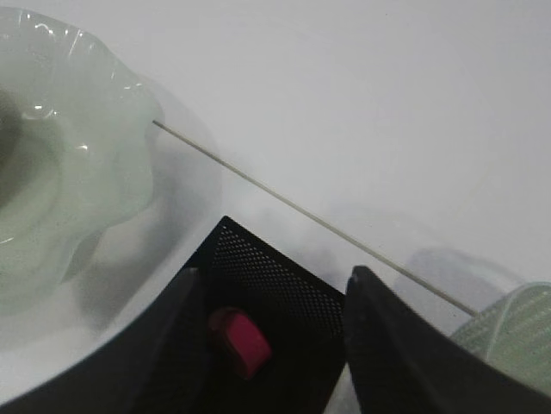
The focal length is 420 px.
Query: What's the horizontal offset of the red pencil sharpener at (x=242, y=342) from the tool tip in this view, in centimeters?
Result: left 1.5
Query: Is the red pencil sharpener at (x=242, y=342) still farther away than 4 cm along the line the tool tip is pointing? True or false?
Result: true
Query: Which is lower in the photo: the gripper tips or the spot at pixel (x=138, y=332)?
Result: the spot at pixel (x=138, y=332)
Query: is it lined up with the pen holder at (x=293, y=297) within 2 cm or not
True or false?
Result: false
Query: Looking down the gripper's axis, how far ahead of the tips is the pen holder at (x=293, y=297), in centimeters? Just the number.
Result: 5.1
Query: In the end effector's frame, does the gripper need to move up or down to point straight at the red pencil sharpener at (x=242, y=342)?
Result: down
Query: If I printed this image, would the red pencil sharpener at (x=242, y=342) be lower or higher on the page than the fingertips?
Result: lower
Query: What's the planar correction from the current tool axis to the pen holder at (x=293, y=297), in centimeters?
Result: right 1.0 / down 4.7
